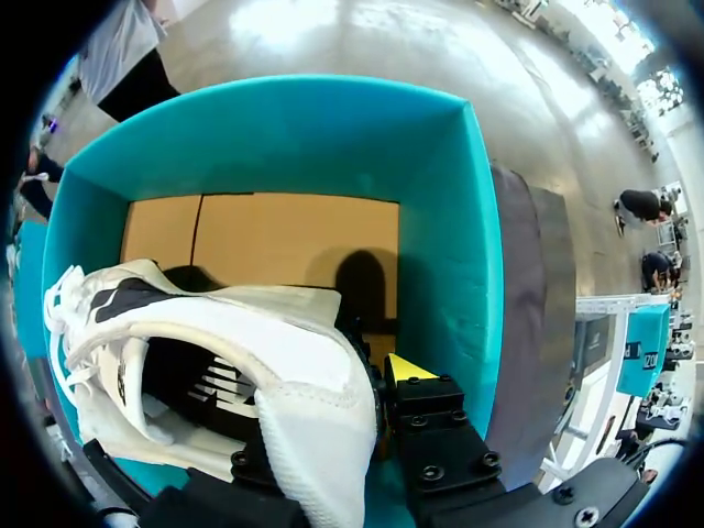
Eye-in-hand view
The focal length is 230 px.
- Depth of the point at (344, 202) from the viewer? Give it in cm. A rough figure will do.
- 21 cm.
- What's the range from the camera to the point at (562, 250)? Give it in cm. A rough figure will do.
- 26 cm.
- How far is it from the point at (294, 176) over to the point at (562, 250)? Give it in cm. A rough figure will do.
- 37 cm.
